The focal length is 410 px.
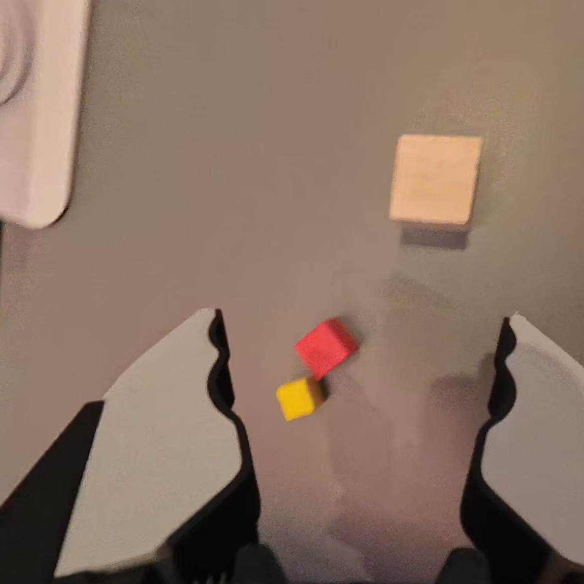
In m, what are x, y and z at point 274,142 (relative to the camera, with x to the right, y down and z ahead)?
(-0.007, -0.091, 0.272)

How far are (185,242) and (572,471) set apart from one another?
0.276m

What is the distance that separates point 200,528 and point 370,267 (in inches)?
7.97

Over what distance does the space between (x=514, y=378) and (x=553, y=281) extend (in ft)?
0.505

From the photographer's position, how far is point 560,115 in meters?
0.203

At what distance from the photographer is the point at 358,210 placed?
251mm

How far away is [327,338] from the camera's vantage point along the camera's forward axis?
23.4cm

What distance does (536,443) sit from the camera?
68 millimetres

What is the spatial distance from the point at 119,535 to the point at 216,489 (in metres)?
0.015

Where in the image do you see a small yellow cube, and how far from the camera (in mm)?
(299, 397), 249 mm

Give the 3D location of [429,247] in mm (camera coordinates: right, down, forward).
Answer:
(82, -26, 233)

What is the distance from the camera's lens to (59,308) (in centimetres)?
35.2

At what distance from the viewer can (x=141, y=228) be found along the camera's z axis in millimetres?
316

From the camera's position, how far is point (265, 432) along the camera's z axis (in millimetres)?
284

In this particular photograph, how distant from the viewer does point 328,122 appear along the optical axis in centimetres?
25.7

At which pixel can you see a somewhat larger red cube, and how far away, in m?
(326, 345), 0.235 m

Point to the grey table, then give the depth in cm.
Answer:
[563,66], 20.2 cm

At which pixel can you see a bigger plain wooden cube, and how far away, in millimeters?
[434,178], 195 millimeters
